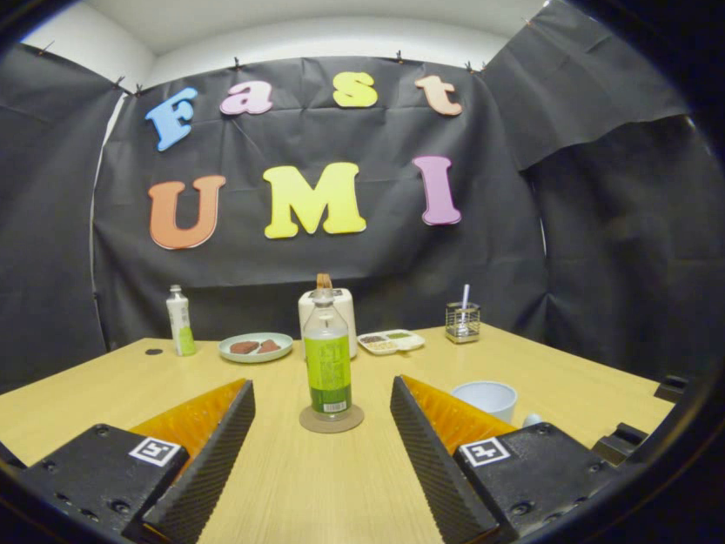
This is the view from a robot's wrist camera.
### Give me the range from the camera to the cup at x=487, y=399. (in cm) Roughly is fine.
I'd estimate 25 cm.

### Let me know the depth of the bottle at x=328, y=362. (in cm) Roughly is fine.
That's 34 cm.

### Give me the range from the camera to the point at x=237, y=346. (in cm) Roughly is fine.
I'd say 68 cm.

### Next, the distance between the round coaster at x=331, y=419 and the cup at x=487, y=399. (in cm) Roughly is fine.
Roughly 21 cm.

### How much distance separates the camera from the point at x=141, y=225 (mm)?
About 784 mm.

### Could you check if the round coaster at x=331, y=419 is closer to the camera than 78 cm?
Yes.

